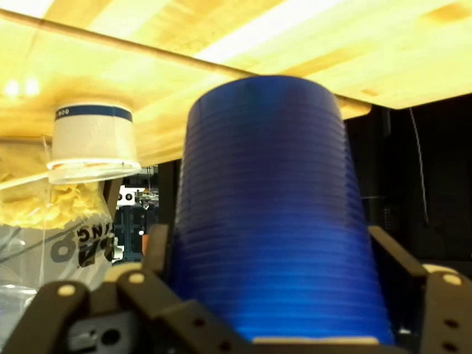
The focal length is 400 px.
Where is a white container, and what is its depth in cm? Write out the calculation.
Location: (93, 156)
Edge pixels: (52, 146), (133, 136)
Apparent span = sqrt((133 - 52)^2 + (146 - 136)^2) = 82 px
True span ≈ 8.0 cm
Depth = focal length * true span / apparent span = 400 * 8.0 / 82 = 39.0 cm
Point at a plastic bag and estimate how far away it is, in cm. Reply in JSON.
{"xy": [24, 236], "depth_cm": 55.8}
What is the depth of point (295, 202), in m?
0.13
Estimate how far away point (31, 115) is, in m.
0.44
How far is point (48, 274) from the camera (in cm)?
56.4
